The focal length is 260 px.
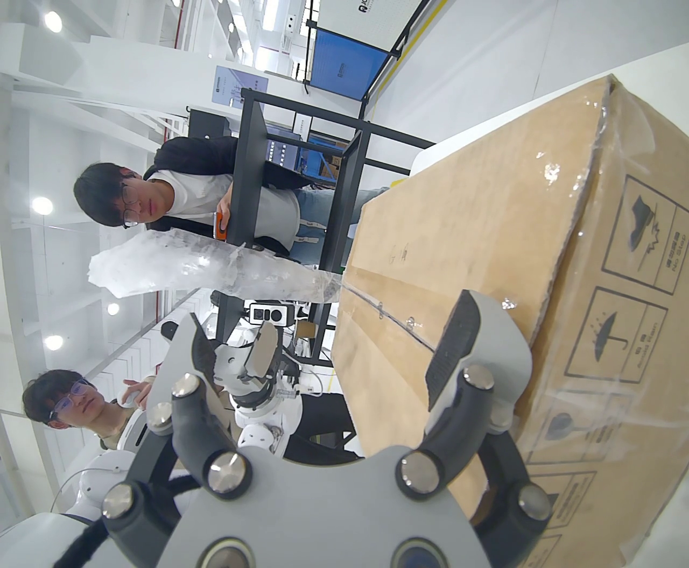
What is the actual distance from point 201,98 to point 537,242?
4.117 m

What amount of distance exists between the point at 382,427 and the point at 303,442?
882mm

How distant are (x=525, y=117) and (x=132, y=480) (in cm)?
18.1

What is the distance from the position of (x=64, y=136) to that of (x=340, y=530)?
5.102m

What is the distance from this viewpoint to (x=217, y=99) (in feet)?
9.892

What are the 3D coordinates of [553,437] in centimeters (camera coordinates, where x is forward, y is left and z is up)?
(8.3, -7.3, -5.0)

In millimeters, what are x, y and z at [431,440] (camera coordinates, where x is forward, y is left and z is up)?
(65, -24, -39)

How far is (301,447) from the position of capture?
907mm

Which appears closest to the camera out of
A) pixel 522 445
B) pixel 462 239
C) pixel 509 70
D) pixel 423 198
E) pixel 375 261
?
pixel 522 445

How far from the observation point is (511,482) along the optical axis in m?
0.065

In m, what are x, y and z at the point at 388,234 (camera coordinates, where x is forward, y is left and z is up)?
(0.237, -0.047, 0.048)

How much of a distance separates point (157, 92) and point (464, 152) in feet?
14.263

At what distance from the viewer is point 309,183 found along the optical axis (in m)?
1.097

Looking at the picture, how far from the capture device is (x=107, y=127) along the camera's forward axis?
11.181ft

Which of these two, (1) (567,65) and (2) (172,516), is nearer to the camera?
(2) (172,516)

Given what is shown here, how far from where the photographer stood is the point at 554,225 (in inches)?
3.20

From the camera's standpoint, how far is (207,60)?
2855mm

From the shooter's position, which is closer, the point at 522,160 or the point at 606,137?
the point at 606,137

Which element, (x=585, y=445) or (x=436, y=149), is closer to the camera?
(x=585, y=445)

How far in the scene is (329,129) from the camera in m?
3.180

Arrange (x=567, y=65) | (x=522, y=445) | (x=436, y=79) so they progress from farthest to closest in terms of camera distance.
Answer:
(x=436, y=79)
(x=567, y=65)
(x=522, y=445)

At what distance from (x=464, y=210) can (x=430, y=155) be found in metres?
0.461

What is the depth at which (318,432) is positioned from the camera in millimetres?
987
